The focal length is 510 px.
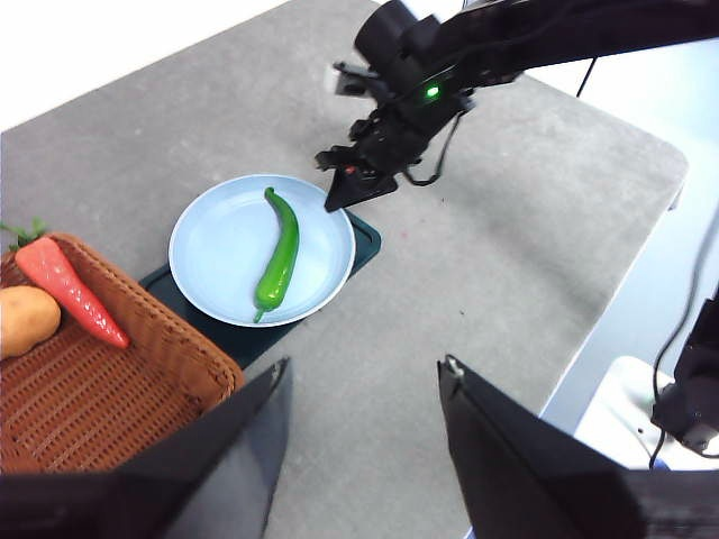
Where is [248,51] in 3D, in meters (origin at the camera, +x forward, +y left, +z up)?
(0.892, 0.207, 0.382)

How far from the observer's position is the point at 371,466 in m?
0.482

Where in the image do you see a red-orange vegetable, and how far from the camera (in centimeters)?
(73, 290), 50.6 centimeters

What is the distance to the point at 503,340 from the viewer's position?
0.581m

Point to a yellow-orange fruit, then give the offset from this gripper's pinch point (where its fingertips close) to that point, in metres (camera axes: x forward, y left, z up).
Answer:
(23,320), offset (0.342, 0.319, -0.020)

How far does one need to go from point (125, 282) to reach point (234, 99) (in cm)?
41.0

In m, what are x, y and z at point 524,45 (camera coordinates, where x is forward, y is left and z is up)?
(0.399, -0.121, 0.175)

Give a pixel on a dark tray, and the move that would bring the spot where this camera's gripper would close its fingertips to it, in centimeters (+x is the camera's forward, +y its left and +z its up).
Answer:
(365, 236), offset (52.2, 0.3, 7.1)

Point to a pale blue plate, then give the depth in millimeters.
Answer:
(215, 240), 629 millimeters

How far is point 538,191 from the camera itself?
74.1 cm

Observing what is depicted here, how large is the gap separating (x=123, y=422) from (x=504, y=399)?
463 mm

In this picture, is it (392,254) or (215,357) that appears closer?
(215,357)

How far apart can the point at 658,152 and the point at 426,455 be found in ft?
2.100

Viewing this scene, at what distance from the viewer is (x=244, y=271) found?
23.82 inches

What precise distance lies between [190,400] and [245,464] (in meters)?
0.434

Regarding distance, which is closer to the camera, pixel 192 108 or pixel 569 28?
pixel 569 28

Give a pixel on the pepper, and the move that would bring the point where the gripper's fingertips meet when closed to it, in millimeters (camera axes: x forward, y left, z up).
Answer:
[278,256], offset (466, 105, 43)

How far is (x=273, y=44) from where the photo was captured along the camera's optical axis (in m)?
0.912

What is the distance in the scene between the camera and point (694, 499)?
0.173 ft

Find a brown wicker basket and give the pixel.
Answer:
[114, 393]

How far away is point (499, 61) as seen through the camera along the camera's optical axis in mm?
420

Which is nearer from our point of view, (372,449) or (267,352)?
(372,449)

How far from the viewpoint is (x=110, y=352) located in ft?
1.688
